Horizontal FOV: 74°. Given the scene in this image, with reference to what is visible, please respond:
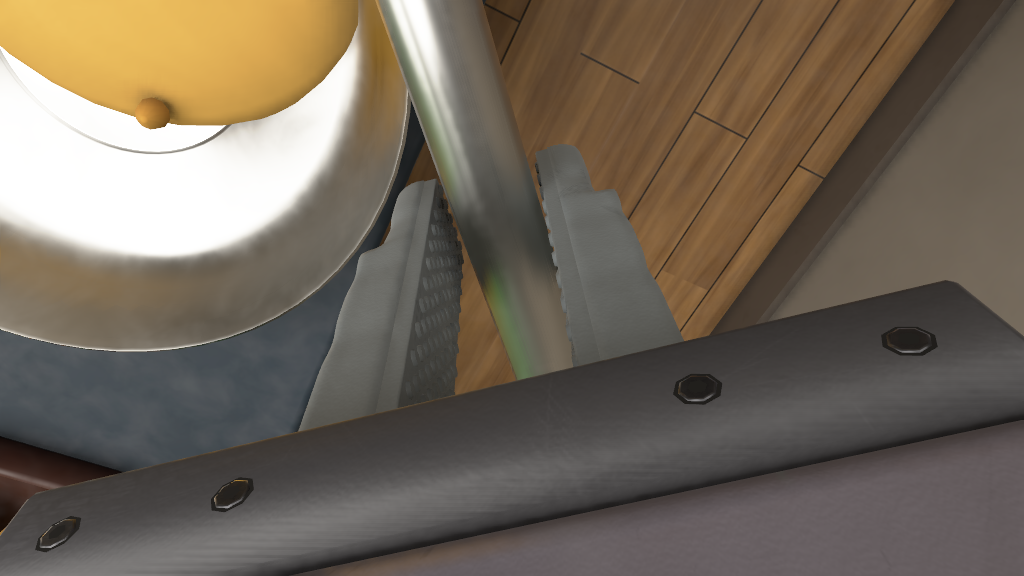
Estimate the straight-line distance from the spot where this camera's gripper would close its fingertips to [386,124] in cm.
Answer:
35.1

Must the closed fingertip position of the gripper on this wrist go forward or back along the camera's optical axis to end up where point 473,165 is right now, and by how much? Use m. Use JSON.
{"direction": "back", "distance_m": 0.043}

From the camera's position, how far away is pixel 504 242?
0.152 m

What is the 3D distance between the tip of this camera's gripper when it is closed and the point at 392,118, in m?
0.339

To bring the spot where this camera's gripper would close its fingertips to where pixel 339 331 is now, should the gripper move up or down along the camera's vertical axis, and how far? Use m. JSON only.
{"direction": "down", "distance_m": 0.030}

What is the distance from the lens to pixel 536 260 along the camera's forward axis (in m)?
0.158

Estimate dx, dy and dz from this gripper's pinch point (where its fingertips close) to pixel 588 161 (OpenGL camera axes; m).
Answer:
(0.162, 0.239, -1.224)

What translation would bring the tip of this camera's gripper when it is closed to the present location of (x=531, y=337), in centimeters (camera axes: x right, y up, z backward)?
(0.9, -3.5, 1.7)

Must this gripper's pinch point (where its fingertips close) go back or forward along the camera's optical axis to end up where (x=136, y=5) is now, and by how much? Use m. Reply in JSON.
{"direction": "forward", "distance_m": 0.294}

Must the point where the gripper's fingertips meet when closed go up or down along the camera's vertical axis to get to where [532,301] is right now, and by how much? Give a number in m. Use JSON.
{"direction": "down", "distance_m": 0.026}

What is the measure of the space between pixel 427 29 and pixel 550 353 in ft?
0.269

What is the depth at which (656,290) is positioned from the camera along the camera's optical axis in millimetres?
106

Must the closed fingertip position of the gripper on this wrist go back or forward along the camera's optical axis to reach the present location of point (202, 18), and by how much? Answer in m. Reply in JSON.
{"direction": "forward", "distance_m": 0.304}

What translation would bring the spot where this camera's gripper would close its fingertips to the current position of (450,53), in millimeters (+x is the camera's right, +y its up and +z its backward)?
(-8, 22, 55)

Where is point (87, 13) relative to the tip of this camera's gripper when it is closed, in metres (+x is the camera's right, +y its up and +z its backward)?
(-0.297, 0.172, -0.299)

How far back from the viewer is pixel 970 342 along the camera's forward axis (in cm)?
6.4

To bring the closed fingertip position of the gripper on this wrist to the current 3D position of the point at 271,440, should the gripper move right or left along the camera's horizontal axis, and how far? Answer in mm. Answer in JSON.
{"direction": "left", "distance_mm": 24}

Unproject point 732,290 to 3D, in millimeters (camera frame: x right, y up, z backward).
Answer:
(508, -6, -1573)
